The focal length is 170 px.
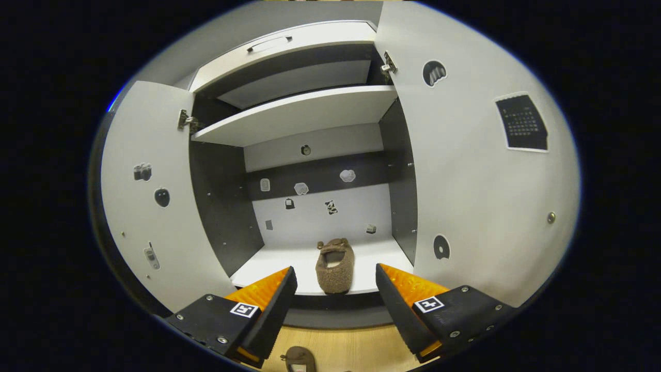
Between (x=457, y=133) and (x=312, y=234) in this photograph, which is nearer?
(x=457, y=133)

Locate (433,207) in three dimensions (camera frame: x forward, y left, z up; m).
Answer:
(0.213, -0.152, -0.029)

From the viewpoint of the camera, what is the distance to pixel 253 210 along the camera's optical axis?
1.899 feet

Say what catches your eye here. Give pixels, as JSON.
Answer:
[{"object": "shelved shoe", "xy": [334, 266]}]

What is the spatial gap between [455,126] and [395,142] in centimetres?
26.4

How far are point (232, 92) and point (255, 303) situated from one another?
0.60 meters

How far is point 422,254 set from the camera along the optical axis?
0.25 m

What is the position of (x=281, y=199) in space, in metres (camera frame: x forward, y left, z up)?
(0.569, 0.179, -0.039)

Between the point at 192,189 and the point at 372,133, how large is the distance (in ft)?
1.87

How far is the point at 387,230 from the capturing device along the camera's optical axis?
1.842ft

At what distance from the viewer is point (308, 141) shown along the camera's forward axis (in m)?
0.54

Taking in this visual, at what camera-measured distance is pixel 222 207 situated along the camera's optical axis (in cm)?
41.7

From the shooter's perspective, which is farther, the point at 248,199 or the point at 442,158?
the point at 248,199

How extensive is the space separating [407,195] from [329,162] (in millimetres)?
289

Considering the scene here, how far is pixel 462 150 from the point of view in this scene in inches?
4.93

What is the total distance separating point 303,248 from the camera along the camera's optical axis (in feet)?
1.81

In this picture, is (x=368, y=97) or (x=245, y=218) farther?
(x=245, y=218)

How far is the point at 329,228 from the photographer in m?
0.57
